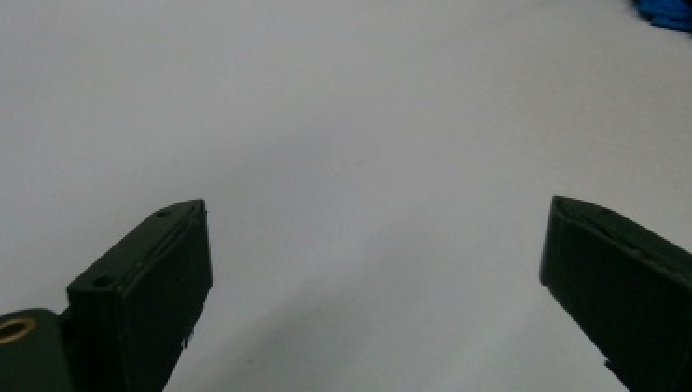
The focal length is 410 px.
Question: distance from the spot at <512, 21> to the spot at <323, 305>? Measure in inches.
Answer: Around 9.9 inches

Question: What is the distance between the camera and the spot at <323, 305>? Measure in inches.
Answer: Around 5.7 inches

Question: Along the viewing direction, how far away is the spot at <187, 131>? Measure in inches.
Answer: Around 7.4 inches

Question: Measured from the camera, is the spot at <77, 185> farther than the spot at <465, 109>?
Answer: No

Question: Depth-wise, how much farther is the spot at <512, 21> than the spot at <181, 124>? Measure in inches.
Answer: Around 3.8 inches

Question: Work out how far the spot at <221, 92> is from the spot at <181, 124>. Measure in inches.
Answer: Around 1.1 inches

